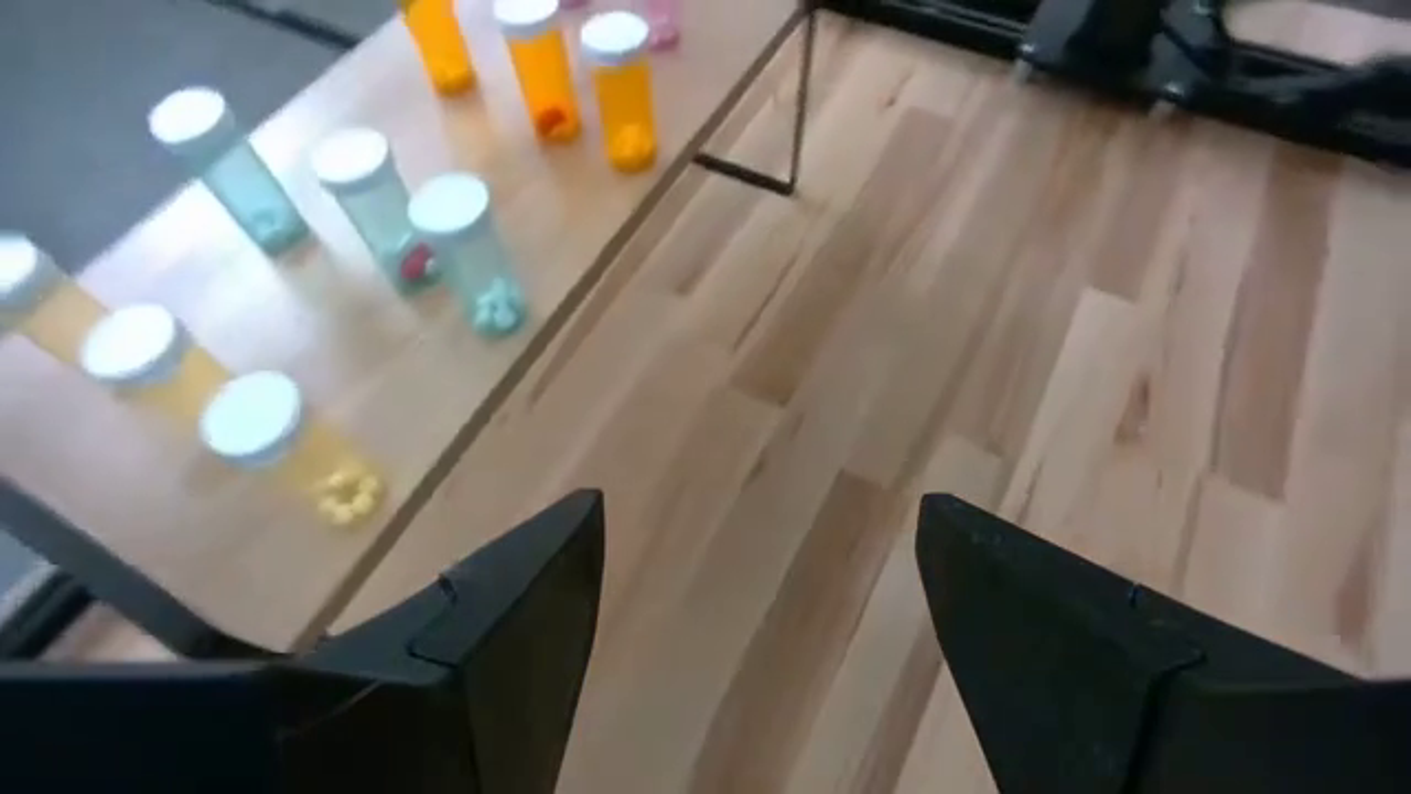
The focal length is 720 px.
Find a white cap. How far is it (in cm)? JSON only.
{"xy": [252, 415], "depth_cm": 19.3}
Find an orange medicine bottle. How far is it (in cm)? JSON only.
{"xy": [561, 124], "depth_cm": 32.7}
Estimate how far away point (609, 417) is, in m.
0.428
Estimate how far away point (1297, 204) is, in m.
0.488
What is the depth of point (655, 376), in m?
0.440
